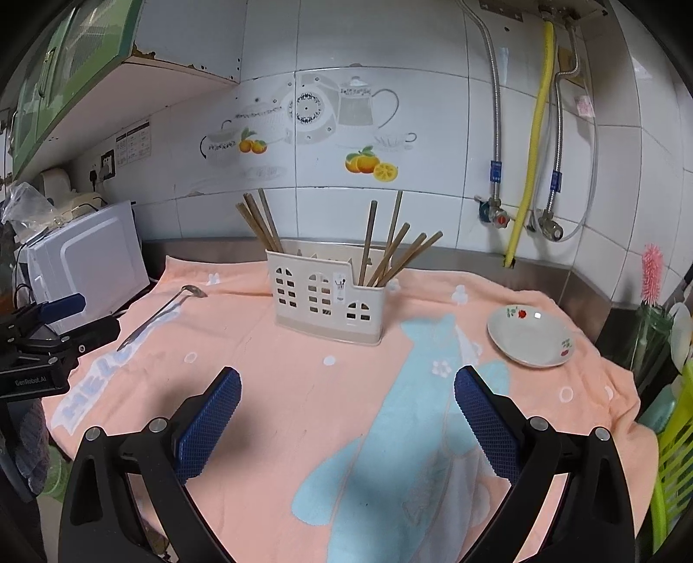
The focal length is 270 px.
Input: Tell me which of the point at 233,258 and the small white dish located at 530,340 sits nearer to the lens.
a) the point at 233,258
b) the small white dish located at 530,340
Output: b
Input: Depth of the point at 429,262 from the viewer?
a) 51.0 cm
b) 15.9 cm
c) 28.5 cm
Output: a
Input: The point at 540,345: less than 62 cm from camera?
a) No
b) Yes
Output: b
